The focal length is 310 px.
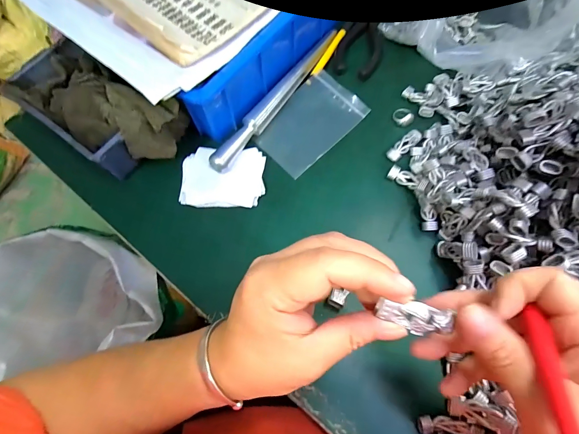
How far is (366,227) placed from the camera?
1.032ft

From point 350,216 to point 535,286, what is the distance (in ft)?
0.57

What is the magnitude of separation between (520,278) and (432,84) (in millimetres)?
270

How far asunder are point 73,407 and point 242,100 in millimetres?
285

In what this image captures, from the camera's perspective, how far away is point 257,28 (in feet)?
0.96

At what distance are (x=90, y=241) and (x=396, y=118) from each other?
1.399 ft

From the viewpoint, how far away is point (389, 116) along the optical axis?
35.4cm

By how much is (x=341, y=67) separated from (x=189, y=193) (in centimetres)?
22.8

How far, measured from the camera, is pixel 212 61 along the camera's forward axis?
27.9 centimetres

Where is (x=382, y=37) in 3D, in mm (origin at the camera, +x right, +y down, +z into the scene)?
(117, -224, 391)

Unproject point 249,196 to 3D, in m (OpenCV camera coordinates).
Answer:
(-0.040, -0.021, 0.314)

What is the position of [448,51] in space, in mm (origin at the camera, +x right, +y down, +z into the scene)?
(163, -169, 321)

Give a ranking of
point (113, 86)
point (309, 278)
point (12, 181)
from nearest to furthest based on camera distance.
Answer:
point (309, 278) < point (113, 86) < point (12, 181)

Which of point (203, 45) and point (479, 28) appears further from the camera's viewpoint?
point (479, 28)

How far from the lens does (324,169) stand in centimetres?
33.6

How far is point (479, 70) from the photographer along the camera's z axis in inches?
13.96

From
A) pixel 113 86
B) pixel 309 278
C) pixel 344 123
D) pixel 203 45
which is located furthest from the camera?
pixel 344 123

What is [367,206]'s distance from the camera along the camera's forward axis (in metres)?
0.32

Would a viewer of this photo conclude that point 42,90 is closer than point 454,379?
No

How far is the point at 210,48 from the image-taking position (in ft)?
0.89

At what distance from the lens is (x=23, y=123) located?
1.138 feet

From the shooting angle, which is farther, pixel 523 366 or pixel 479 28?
pixel 479 28

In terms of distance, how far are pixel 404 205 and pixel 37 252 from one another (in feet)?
1.78
